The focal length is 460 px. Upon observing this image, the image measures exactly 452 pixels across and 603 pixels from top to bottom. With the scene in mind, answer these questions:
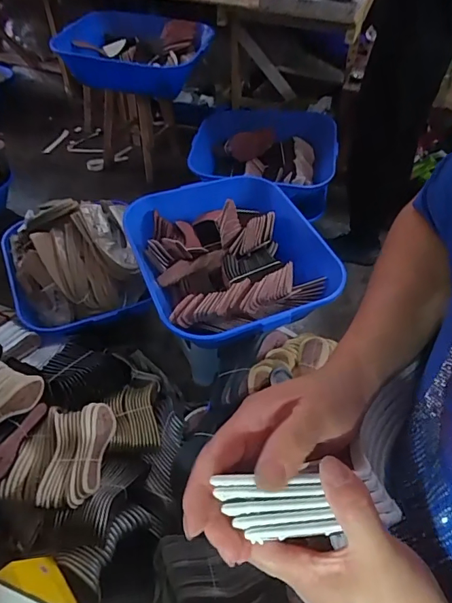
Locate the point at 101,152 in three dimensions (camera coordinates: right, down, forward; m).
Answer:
(-0.723, -0.866, 2.692)

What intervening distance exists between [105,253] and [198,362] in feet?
1.635

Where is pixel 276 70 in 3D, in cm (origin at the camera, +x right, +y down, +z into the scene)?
(27.9, -126.2, 249.9)

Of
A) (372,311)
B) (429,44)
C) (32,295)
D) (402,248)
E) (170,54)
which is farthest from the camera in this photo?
(170,54)

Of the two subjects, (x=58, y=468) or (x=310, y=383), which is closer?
(x=310, y=383)

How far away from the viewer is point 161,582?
1195 mm

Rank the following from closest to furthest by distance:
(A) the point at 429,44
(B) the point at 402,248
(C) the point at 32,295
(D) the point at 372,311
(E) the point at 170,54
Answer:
(D) the point at 372,311 < (B) the point at 402,248 < (A) the point at 429,44 < (C) the point at 32,295 < (E) the point at 170,54

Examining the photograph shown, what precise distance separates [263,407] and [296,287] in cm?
105.9

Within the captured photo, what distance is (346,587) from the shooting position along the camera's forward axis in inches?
9.83

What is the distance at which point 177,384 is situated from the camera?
164.1 cm

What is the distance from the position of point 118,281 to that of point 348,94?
1487 millimetres

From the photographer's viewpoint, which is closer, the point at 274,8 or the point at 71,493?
the point at 71,493

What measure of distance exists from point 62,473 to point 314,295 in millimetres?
786

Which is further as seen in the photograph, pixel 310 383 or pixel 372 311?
pixel 372 311

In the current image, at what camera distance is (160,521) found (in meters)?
1.194

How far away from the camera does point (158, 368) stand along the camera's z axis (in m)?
1.584

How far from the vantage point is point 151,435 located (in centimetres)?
124.9

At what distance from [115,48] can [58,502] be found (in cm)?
208.4

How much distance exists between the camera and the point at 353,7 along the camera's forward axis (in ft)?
6.129

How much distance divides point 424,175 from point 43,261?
184.1 cm

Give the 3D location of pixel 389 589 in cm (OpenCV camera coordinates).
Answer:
(8.8, 15.4, 24.0)

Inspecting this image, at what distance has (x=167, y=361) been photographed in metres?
1.650

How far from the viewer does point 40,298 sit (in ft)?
5.412
